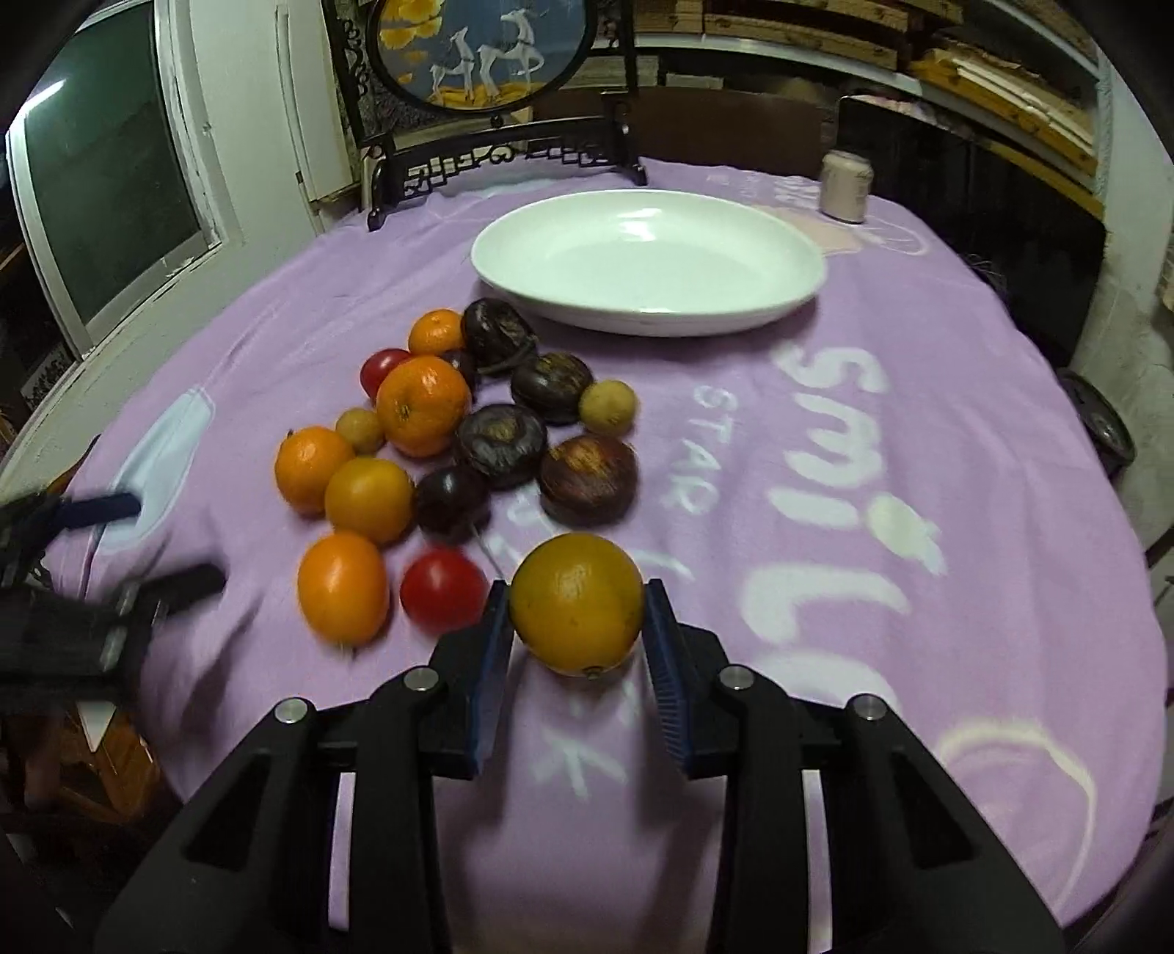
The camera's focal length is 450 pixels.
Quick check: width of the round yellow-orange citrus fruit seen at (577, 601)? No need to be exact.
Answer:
0.03 m
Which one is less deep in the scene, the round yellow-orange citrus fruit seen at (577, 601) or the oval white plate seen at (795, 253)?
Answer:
the round yellow-orange citrus fruit
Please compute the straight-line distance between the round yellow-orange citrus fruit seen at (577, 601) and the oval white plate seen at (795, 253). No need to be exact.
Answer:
0.32 m
